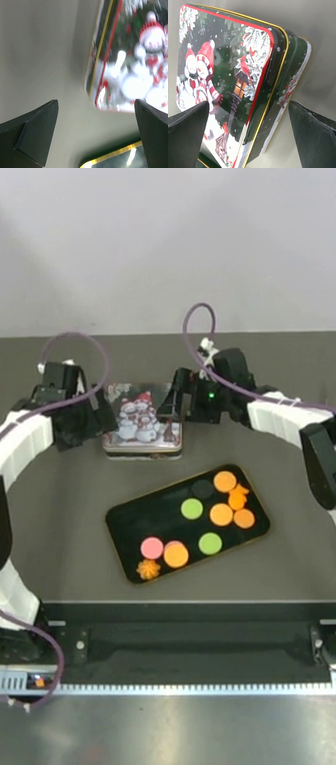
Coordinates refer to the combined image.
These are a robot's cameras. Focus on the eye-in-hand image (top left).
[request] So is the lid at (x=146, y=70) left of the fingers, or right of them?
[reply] Right
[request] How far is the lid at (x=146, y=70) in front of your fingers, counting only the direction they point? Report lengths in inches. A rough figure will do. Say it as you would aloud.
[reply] Two inches
